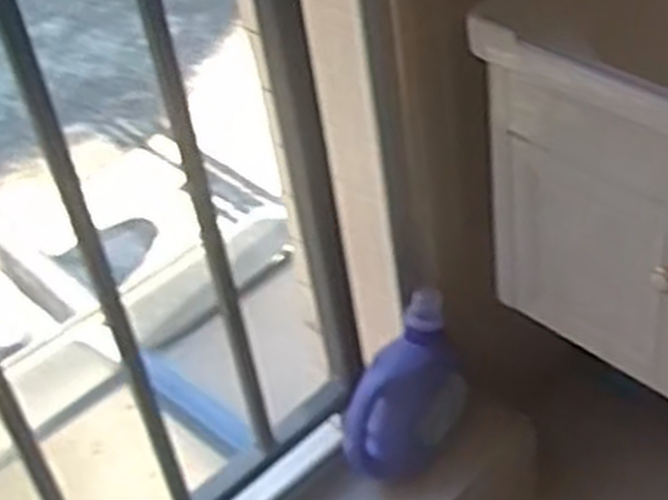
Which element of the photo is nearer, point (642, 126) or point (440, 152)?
point (642, 126)

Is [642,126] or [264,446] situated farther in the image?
[264,446]

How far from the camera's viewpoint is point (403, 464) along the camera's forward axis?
1.402 m

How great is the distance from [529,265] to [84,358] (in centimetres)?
176.3

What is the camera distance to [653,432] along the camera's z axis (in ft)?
5.039

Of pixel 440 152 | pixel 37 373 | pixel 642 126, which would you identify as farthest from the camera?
pixel 37 373

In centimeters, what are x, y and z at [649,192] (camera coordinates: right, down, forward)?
(33.2, -5.8, 99.0)

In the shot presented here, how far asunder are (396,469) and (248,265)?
1.562m

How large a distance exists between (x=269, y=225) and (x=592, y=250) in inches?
72.06

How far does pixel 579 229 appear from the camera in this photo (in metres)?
1.131

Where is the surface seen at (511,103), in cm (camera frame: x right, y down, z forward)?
(20.7, -17.1, 111.2)

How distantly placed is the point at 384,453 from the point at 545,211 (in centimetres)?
44.2

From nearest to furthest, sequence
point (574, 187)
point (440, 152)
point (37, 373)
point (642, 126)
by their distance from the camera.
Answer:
point (642, 126) < point (574, 187) < point (440, 152) < point (37, 373)

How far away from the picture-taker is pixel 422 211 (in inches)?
51.49

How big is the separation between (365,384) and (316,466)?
0.166 m

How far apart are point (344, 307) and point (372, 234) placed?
0.348ft

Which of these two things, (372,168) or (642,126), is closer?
(642,126)

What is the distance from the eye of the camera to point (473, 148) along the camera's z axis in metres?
1.246

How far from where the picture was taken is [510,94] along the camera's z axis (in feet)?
3.646

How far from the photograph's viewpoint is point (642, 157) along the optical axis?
976 mm

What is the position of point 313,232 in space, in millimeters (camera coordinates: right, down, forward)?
(-25, -23, 1258)

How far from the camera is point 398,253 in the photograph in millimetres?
1350

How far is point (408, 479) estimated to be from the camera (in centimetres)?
142.7
